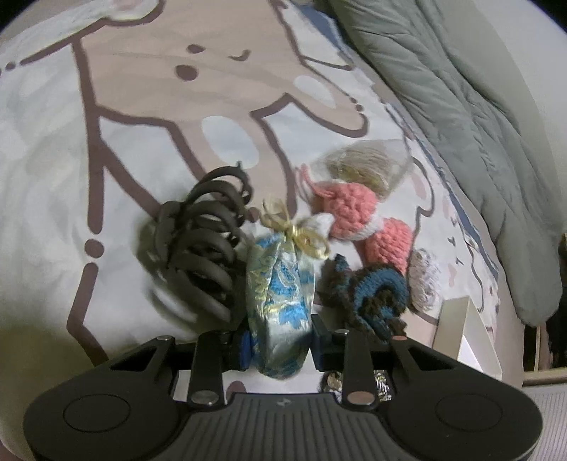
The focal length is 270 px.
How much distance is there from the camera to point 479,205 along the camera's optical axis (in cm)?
61.1

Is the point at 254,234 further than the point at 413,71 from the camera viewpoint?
No

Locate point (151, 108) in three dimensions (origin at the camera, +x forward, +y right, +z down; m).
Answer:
(0.174, -0.109, -0.124)

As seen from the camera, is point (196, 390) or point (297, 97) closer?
point (196, 390)

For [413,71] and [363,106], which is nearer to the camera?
[363,106]

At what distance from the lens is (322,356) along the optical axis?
4.06 inches

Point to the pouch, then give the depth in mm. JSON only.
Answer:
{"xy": [280, 301], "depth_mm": 124}

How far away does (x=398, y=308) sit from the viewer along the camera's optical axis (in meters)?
0.208

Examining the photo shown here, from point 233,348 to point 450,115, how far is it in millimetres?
687

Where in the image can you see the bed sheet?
(53, 160)

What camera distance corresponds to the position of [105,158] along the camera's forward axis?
14.9 cm

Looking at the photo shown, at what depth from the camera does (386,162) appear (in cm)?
25.9

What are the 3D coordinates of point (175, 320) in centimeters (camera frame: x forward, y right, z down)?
(16.1, -7.1, 4.2)

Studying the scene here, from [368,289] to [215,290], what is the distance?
127 millimetres

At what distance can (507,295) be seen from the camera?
27.97 inches

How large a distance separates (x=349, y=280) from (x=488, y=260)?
2.126 feet

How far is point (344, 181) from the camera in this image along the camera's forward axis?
0.264 metres

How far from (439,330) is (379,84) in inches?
19.51

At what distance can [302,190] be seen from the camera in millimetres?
244
